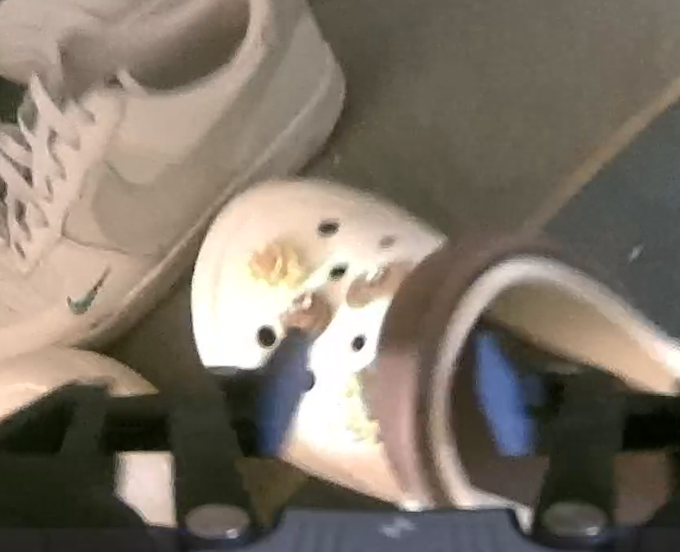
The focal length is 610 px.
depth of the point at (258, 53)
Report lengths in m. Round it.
0.26 metres
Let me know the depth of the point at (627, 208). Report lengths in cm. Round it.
27 centimetres
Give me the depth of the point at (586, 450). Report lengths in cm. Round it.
8 centimetres
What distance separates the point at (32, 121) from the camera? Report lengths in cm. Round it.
26 centimetres
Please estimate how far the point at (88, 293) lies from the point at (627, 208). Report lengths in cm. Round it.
27 centimetres
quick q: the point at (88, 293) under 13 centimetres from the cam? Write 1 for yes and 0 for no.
0
